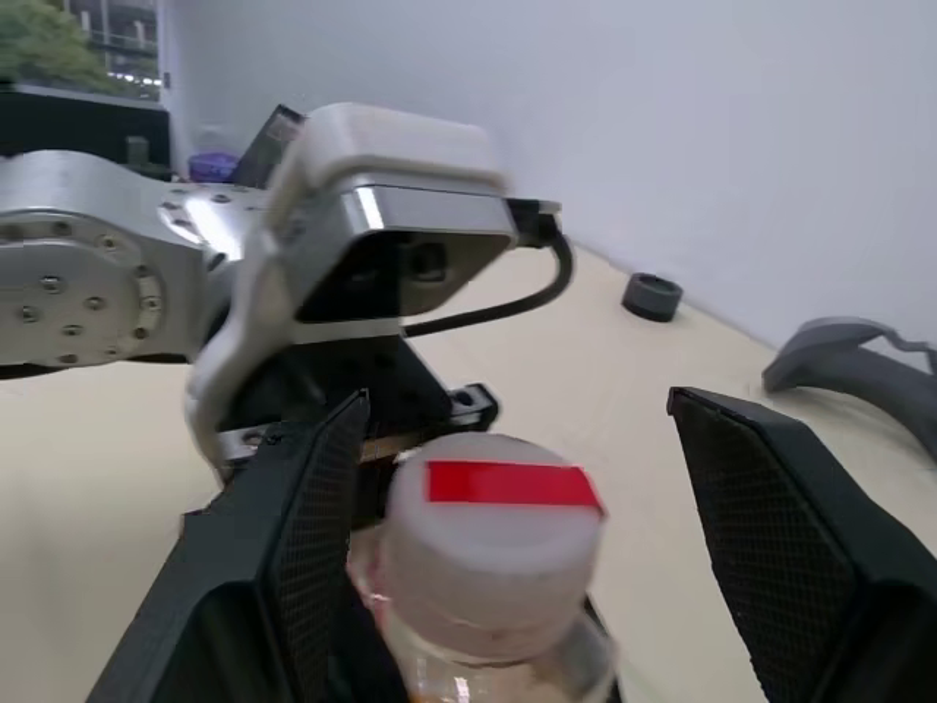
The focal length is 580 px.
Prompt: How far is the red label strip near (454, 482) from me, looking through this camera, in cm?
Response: 10.2 cm

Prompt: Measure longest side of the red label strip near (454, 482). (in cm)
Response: 3.0 cm

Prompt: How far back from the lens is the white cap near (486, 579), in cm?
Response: 9.0 cm

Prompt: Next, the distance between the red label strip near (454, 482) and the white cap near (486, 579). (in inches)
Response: 0.7 in

